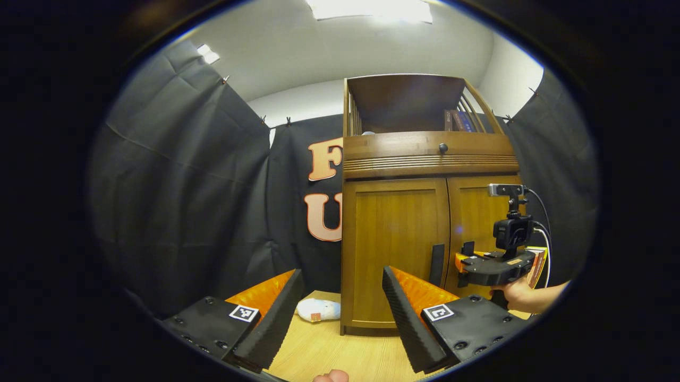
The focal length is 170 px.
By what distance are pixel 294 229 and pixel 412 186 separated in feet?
2.79

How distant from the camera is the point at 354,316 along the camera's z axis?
1.265 ft

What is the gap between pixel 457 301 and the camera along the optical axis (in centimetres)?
6.4

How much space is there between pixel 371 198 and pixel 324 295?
0.72 metres

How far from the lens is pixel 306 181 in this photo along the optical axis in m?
1.05

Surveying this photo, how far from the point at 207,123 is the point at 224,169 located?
0.31 meters

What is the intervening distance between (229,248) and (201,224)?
22.7 centimetres

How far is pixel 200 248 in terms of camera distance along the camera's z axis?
535 millimetres

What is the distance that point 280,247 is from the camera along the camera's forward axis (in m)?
0.99

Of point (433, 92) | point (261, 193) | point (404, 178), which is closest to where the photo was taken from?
point (404, 178)

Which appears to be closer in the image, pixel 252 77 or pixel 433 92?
pixel 433 92

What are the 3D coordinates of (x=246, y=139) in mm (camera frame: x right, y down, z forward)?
(-602, -409, 941)

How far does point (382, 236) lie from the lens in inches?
16.45

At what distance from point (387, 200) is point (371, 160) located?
0.14 m

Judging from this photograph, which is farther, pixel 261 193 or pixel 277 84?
pixel 277 84

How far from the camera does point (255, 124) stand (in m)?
1.02

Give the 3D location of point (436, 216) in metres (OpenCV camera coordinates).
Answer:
(0.250, 0.064, 0.383)

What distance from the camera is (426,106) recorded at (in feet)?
2.40

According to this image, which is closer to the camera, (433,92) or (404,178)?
(404,178)

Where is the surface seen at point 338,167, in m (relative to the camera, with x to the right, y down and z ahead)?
(-0.002, -0.178, 0.977)

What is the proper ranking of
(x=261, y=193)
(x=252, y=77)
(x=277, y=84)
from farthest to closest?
1. (x=277, y=84)
2. (x=252, y=77)
3. (x=261, y=193)

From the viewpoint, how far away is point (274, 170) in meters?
1.12

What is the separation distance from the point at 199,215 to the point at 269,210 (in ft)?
1.64
